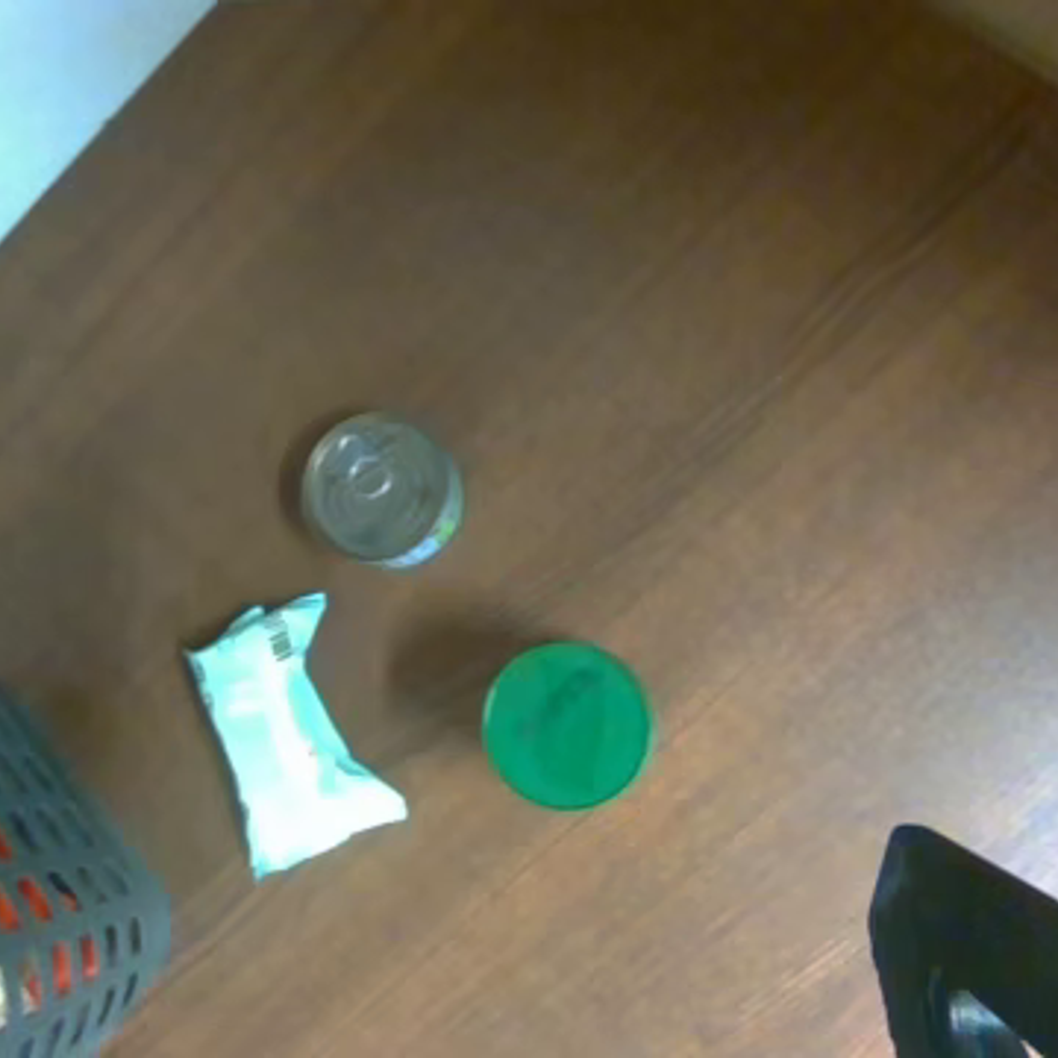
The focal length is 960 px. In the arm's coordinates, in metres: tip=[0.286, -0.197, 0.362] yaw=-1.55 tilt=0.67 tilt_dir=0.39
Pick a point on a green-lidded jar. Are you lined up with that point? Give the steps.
Green-lidded jar: pixel (565, 706)
Going straight down, the gripper lands at: (609, 756)
Offset right in the image ≈ -0.017 m
Offset up in the image ≈ 0.018 m
Image right, in the arm's axes = (cos(yaw), sin(yaw)) = (cos(-1.55), sin(-1.55)) = (0.021, -1.000)
Image up, in the arm's axes = (-sin(yaw), cos(yaw)) = (1.000, 0.021)
Move = offset right × image right + offset up × image up = -0.017 × (0.021, -1.000) + 0.018 × (1.000, 0.021) = (0.018, 0.017) m
New position = tip + move = (0.286, -0.197) + (0.018, 0.017) = (0.304, -0.180) m
Distance to move = √(0.018² + 0.017²) = 0.025 m
Lined up (within 0.02 m)? 0.025 ≥ 0.02, so no
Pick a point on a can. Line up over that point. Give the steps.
Can: pixel (383, 486)
Going straight down, the gripper lands at: (609, 756)
Offset right in the image ≈ -0.107 m
Offset up in the image ≈ 0.125 m
Image right, in the arm's axes = (cos(yaw), sin(yaw)) = (cos(-1.55), sin(-1.55)) = (0.021, -1.000)
Image up, in the arm's axes = (-sin(yaw), cos(yaw)) = (1.000, 0.021)
Move = offset right × image right + offset up × image up = -0.107 × (0.021, -1.000) + 0.125 × (1.000, 0.021) = (0.123, 0.110) m
New position = tip + move = (0.286, -0.197) + (0.123, 0.110) = (0.409, -0.087) m
Distance to move = √(0.123² + 0.110²) = 0.165 m
Lined up already (within 0.02 m)? 0.165 ≥ 0.02, so no
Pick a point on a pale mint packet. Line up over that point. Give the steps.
Pale mint packet: pixel (318, 797)
Going straight down, the gripper lands at: (609, 756)
Offset right in the image ≈ -0.141 m
Offset up in the image ≈ -0.023 m
Image right, in the arm's axes = (cos(yaw), sin(yaw)) = (cos(-1.55), sin(-1.55)) = (0.021, -1.000)
Image up, in the arm's axes = (-sin(yaw), cos(yaw)) = (1.000, 0.021)
Move = offset right × image right + offset up × image up = -0.141 × (0.021, -1.000) + (-0.023) × (1.000, 0.021) = (-0.026, 0.141) m
New position = tip + move = (0.286, -0.197) + (-0.026, 0.141) = (0.260, -0.056) m
Distance to move = √((-0.026)² + 0.141²) = 0.143 m
Lined up already (within 0.02 m)? 0.143 ≥ 0.02, so no
